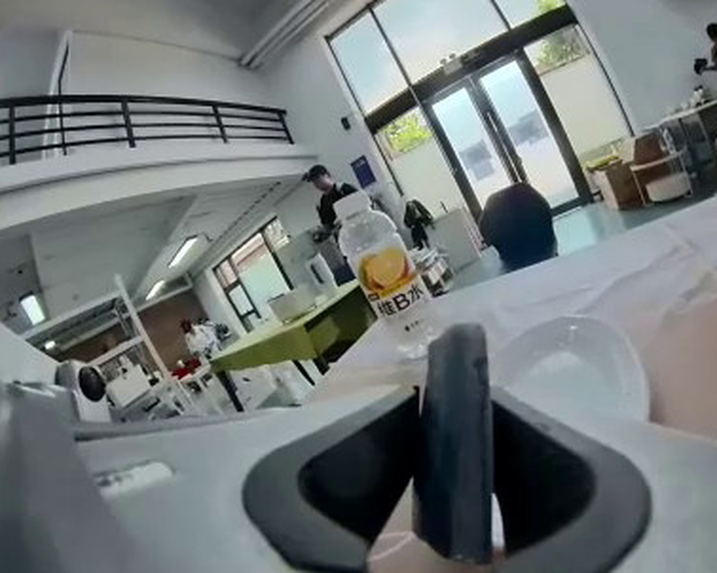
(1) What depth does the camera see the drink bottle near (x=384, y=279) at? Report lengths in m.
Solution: about 0.301 m
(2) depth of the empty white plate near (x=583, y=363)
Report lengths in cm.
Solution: about 15.1 cm
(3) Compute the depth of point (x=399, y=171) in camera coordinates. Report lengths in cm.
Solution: about 404.7 cm
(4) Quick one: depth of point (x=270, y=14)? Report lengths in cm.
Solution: about 358.2 cm
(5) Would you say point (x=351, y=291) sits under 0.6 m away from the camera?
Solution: no
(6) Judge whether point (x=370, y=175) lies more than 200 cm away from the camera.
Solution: yes
